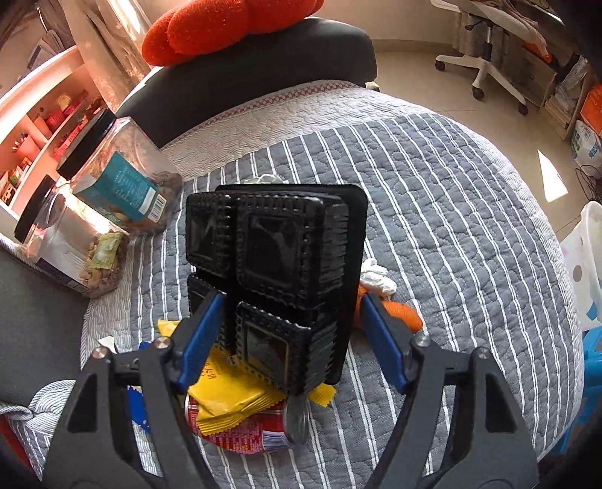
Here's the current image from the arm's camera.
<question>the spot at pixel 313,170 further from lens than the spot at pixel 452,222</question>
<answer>Yes</answer>
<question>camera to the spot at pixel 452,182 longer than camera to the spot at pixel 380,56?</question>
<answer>No</answer>
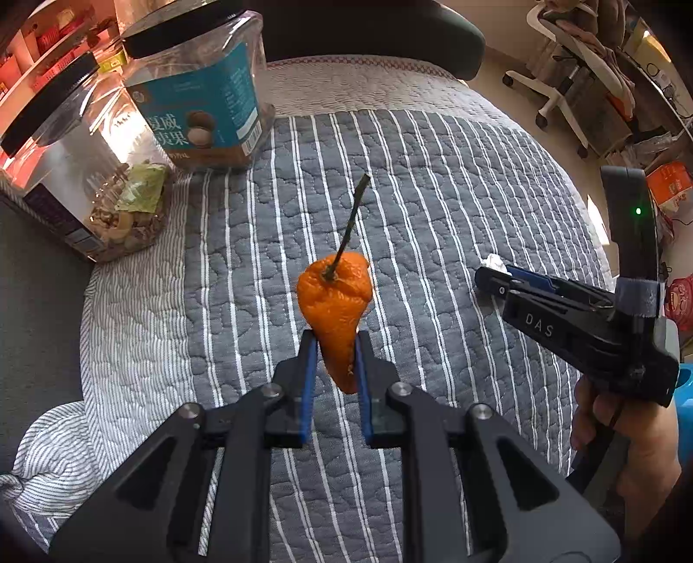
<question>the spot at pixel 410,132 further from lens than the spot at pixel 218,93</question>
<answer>Yes</answer>
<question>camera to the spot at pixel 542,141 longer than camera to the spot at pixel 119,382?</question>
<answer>Yes</answer>
